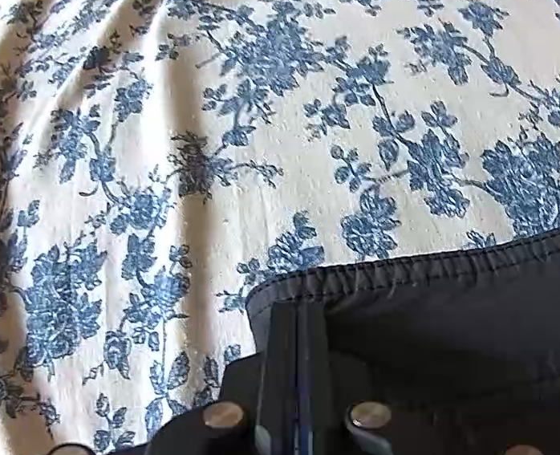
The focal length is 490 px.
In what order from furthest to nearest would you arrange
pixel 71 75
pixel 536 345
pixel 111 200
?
pixel 71 75
pixel 111 200
pixel 536 345

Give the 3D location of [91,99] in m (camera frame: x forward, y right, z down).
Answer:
(0.288, -0.120, -0.079)

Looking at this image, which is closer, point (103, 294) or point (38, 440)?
point (38, 440)

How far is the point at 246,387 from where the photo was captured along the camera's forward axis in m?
0.097

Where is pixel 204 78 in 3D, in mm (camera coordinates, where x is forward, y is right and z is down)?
(284, -46, -89)

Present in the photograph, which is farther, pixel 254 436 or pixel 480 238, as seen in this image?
pixel 480 238

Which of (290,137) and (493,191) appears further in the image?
(290,137)

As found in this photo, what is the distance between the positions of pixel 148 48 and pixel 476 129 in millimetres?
213

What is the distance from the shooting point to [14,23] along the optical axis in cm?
36.3

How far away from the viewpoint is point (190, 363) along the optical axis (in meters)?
0.184

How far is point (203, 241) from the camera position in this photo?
0.215 metres

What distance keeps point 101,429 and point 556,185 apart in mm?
219

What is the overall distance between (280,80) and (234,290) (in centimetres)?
12.9

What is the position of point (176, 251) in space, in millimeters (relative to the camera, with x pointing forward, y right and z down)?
(212, -45, 11)

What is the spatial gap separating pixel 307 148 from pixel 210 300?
0.087m

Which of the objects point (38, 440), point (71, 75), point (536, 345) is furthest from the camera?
point (71, 75)

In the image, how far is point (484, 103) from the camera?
230 mm

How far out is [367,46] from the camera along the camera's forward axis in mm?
270

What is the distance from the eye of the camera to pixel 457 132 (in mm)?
223

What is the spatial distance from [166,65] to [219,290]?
15.8 cm

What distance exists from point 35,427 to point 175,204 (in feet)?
0.394

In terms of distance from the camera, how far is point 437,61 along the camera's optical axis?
253 mm

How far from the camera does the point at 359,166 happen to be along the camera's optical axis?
0.223m
